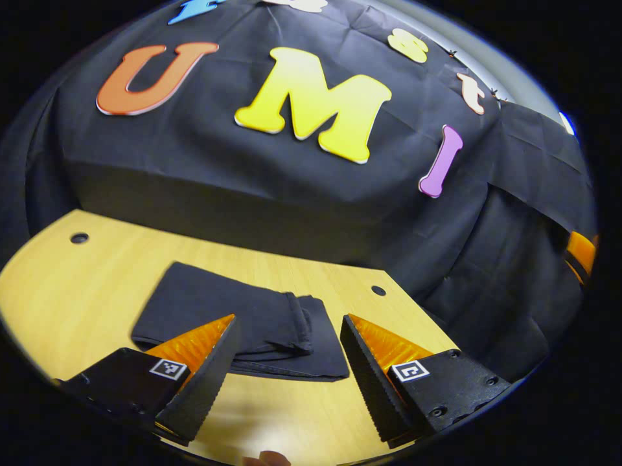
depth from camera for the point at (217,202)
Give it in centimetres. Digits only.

44.1

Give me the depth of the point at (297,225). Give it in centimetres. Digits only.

51.8

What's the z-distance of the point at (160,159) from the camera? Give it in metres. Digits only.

0.348

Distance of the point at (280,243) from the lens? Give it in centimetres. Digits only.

53.7

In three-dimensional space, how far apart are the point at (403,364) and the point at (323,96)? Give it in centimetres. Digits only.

51.3

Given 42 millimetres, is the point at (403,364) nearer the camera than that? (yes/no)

No.

